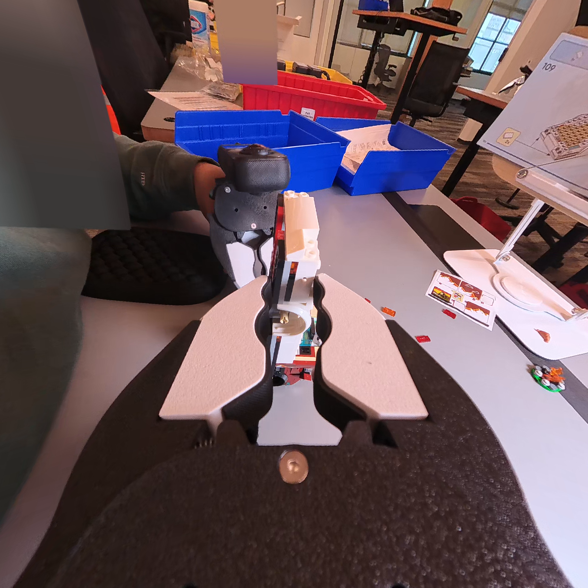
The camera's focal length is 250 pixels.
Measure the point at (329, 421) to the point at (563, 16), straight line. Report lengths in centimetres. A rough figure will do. 598
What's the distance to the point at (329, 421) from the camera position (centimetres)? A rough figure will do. 8
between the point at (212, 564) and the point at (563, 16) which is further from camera point at (563, 16)
